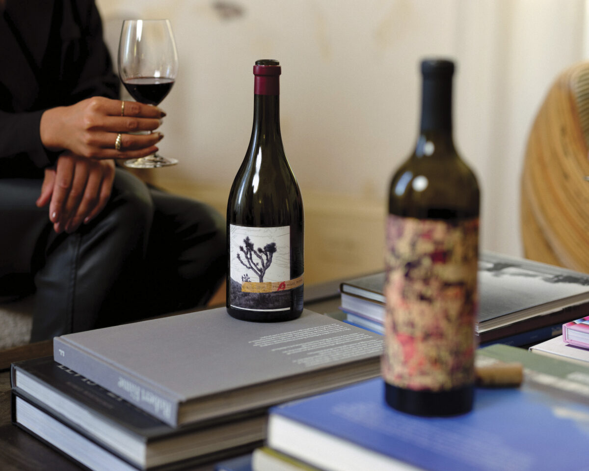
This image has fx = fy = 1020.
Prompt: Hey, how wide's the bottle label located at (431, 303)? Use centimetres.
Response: about 7.3 cm

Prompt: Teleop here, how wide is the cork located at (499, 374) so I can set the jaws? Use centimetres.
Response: about 2.2 cm

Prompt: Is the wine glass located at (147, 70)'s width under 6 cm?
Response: no

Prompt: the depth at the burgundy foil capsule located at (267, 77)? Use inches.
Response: about 45.1 in

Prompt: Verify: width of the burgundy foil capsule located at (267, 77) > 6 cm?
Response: no

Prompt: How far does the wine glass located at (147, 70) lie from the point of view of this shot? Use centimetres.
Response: about 162.7 cm

